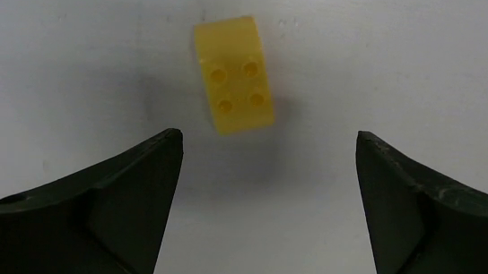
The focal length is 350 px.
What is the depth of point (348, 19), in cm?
19.8
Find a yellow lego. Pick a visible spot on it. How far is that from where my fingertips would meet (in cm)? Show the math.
Where the fingertips would meet: pixel (267, 137), depth ≈ 14.9 cm
Yellow lego: pixel (233, 86), depth ≈ 17.8 cm
Forward = object depth - fingertip depth = 17.8 - 14.9 = 2.9 cm
Right of the fingertips ≈ -1.8 cm
Down from the fingertips ≈ -2.2 cm
Straight-line distance = sqrt(forward^2 + right^2 + down^2) = sqrt(2.9^2 + (-1.8)^2 + (-2.2)^2) = 4.1 cm
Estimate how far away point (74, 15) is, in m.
0.17
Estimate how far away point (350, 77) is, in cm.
20.8
